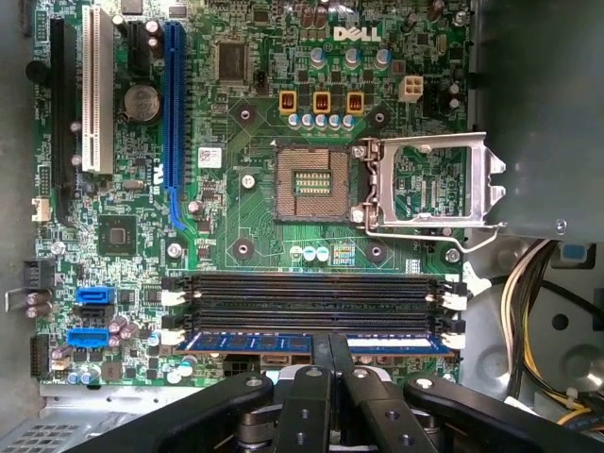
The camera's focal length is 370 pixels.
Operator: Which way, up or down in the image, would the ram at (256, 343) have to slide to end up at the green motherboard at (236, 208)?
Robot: Up
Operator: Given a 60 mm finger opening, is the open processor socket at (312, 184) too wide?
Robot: No
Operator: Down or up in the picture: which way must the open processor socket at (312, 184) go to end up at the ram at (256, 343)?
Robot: Down
